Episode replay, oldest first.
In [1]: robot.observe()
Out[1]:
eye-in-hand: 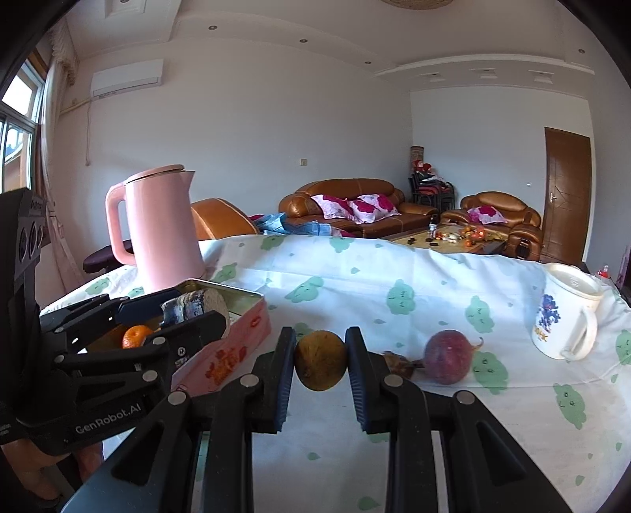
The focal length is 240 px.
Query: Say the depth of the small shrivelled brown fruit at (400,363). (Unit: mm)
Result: 198
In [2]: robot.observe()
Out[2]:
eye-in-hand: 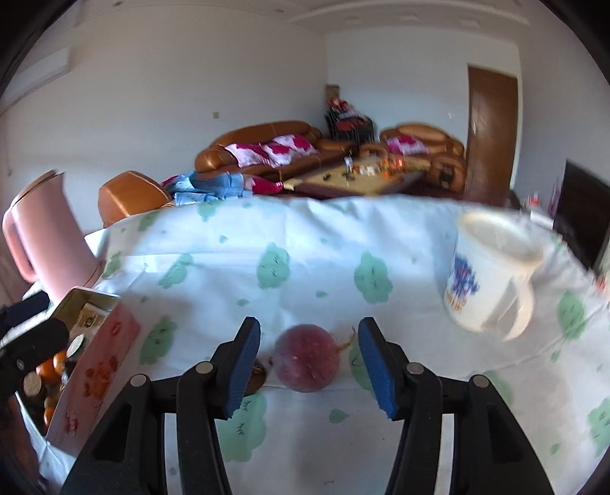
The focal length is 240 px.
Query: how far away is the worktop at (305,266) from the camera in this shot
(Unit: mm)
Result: 288
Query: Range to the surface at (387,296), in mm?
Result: 243
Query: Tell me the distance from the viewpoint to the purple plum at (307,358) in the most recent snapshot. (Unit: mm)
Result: 145
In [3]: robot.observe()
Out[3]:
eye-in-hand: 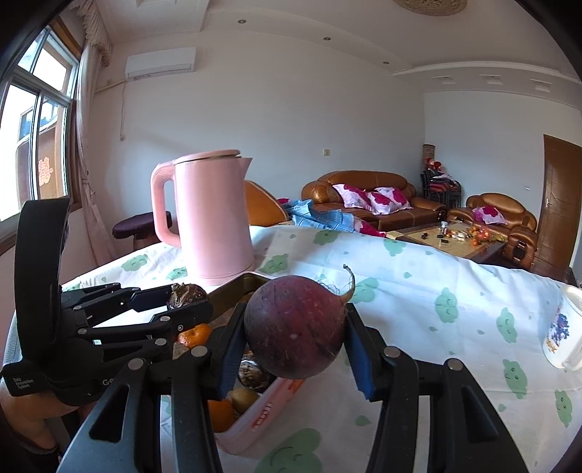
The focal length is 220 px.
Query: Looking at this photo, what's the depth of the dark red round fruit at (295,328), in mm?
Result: 88
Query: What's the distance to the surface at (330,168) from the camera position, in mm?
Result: 2867
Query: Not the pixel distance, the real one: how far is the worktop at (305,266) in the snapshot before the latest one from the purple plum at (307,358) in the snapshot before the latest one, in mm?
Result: 154
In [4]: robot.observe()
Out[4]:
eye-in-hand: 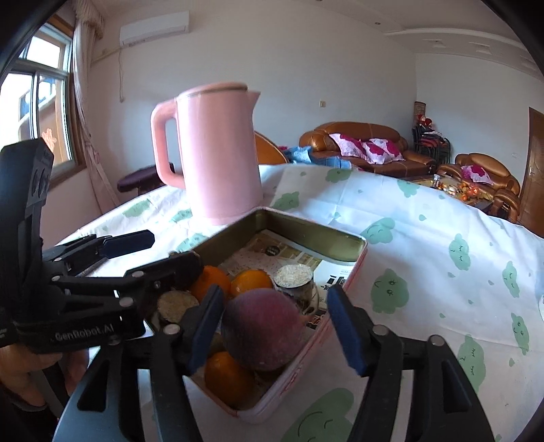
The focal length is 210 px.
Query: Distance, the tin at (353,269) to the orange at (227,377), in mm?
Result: 128
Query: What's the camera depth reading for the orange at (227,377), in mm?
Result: 109
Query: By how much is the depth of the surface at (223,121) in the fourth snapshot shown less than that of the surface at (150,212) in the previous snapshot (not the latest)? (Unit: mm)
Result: 1762
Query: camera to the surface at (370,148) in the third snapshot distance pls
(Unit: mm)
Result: 3063
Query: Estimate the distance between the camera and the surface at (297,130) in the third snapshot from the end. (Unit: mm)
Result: 3029
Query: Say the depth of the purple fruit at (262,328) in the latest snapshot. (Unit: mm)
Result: 105
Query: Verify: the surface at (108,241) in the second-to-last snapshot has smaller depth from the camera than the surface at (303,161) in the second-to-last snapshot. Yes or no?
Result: Yes
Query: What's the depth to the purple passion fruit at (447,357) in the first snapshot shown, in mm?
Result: 175
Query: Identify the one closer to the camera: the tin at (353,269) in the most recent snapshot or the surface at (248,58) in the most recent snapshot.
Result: tin at (353,269) in the most recent snapshot
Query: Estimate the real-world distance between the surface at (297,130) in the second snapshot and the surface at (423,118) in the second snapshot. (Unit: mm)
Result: 2104
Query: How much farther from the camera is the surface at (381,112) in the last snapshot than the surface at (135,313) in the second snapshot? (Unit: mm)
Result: 2535
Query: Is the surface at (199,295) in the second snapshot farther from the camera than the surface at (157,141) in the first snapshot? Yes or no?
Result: No
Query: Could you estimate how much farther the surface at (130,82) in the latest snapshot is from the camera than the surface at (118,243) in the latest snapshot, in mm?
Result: 1251
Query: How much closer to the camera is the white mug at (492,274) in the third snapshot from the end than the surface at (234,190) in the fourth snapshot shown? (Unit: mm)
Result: 178
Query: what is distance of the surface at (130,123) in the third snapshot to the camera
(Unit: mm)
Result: 1601
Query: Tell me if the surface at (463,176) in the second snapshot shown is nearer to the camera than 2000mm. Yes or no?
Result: No
